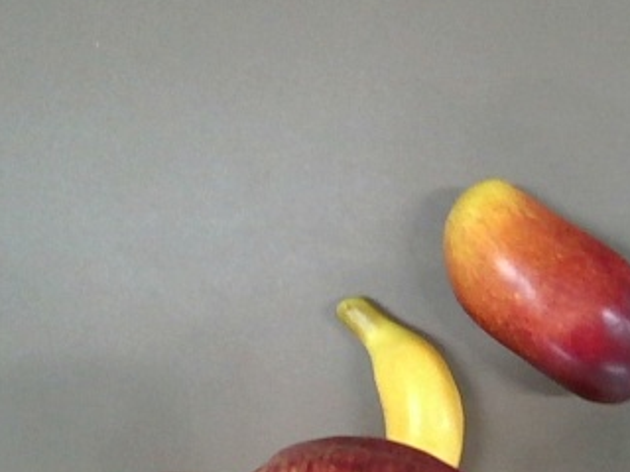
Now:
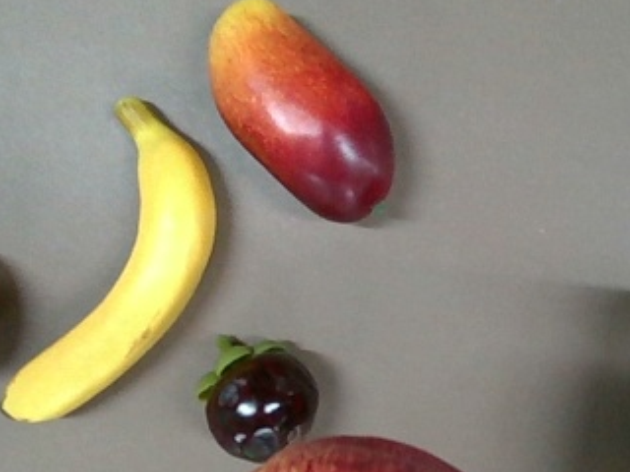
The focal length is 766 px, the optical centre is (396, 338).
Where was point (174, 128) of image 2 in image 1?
[403, 324]
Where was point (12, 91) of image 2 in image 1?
[221, 308]
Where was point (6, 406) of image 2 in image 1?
out of view
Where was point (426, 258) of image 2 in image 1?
out of view
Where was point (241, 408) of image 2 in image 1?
out of view
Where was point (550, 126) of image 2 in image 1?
out of view
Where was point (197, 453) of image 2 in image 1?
out of view
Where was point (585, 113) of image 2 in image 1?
out of view
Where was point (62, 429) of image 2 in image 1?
out of view
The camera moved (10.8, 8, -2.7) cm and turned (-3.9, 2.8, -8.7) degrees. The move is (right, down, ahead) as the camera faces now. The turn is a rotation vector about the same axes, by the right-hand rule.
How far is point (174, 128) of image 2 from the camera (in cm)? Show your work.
Match in image 1: (403, 324)
Lens distortion: small
Corrected for the turn = (403, 324) rotated by (3.9, -2.8, 8.7) degrees = (372, 270)
Shift in x = 372 - 174 = 198 px
Pixels from centre = 372 - 396 = -24 px
Depth = (focal length · move right - pixels from centre · move ahead) / shift = (766 · 10.8 - (-24) · (-2.7)) / 198 = (8272.8 - 64.8) / 198 = 8208 / 198 = 41.5 cm
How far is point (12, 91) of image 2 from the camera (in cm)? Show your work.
Match in image 1: (221, 308)
Lens distortion: small
Corrected for the turn = (221, 308) rotated by (3.9, -2.8, 8.7) degrees = (191, 225)
Shift in x = 191 - 12 = 179 px
Pixels from centre = 191 - 396 = -205 px
Depth = (focal length · move right - pixels from centre · move ahead) / shift = (766 · 10.8 - (-205) · (-2.7)) / 179 = (8272.8 - 553.5) / 179 = 7719.3 / 179 = 43.1 cm
